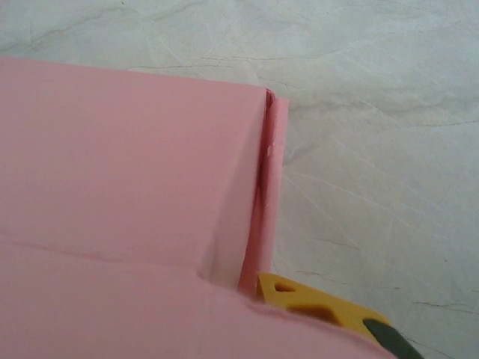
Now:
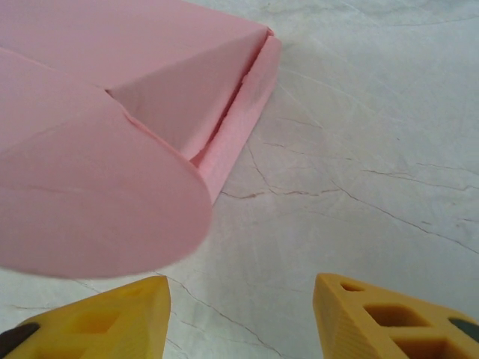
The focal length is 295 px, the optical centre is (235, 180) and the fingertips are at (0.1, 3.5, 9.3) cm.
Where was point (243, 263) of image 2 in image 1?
out of view
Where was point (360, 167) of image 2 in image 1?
[411, 298]
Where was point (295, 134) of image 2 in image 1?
[332, 258]
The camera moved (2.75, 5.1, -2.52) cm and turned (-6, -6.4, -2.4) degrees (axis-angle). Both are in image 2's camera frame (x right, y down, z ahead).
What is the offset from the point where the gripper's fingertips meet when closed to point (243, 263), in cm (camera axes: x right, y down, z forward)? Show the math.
In image 1: out of view, so can't triangulate
Depth ≈ 14.6 cm
Right of the camera = (x − centre x) × depth ÷ focal length = (243 − 235) × 14.6 ÷ 295 = 0.4 cm
Down from the camera = (y − centre y) × depth ÷ focal length = (263 − 180) × 14.6 ÷ 295 = 4.1 cm
Offset = (right, down, depth) − fingertips = (0.4, 4.1, 14.6) − (0.1, 3.5, 9.3) = (0.3, 0.6, 5.3) cm
Between the fingers? no
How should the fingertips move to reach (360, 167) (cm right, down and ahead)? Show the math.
In image 1: (411, 298)
Lens distortion: small
Without the rotation = (411, 298) rotated by (6, 6.4, 2.4) degrees = (446, 279)
Parallax in y = 279 − 167 = 112 px
Pixels from centre = 279 − 180 = 99 px
Depth = (focal length × move down − pixels from centre × move ahead) ÷ parallax = (295 × 5.1 − 99 × (-2.52)) ÷ 112 = (1504.5 − (-249.48)) ÷ 112 = 1753.98 ÷ 112 = 15.7 cm
Right of the camera = (x − centre x) × depth ÷ focal length = (360 − 235) × 15.7 ÷ 295 = 6.7 cm
Down from the camera = (y − centre y) × depth ÷ focal length = (167 − 180) × 15.7 ÷ 295 = -0.7 cm
Offset = (right, down, depth) − fingertips = (6.7, -0.7, 15.7) − (0.1, 3.5, 9.3) = (6.6, -4.2, 6.4) cm
Between the fingers? no
